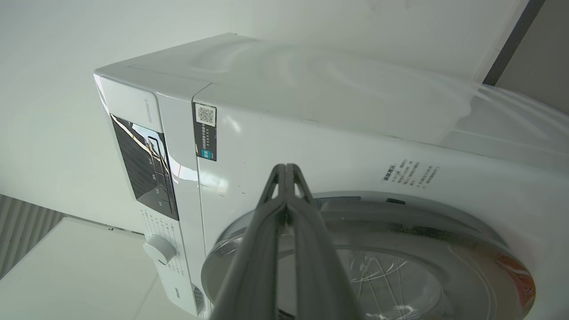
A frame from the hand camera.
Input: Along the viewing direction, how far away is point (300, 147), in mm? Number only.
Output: 230
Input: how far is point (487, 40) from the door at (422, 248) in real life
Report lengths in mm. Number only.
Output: 747
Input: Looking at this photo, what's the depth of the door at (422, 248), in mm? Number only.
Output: 233
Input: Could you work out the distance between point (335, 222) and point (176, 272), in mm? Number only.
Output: 359
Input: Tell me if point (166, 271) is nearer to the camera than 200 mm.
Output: nope
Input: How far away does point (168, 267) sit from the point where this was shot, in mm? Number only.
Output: 419
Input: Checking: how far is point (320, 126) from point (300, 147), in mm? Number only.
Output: 29
